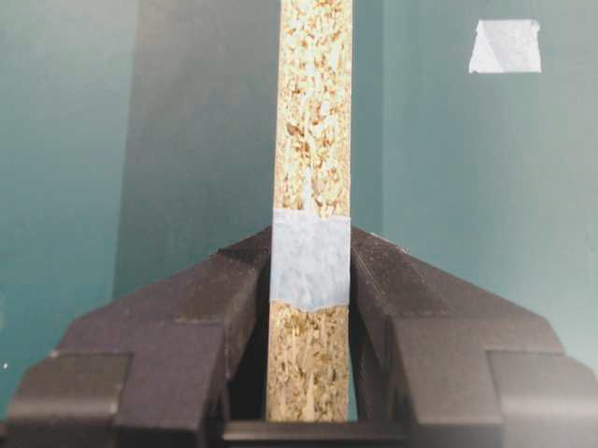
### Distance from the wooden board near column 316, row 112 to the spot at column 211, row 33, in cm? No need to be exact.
8

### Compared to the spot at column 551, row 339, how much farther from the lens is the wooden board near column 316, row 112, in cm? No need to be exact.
5

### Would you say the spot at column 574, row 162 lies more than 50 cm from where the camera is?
No.

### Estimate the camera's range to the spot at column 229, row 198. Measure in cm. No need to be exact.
18

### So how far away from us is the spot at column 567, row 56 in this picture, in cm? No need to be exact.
20

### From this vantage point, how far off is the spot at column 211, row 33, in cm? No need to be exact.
19

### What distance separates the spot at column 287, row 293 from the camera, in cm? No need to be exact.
12

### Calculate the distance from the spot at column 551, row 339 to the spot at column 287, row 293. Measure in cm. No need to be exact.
5

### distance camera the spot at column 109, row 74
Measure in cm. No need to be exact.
19

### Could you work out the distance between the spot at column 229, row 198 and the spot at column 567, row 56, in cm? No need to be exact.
12

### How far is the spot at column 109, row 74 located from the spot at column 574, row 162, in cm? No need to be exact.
15

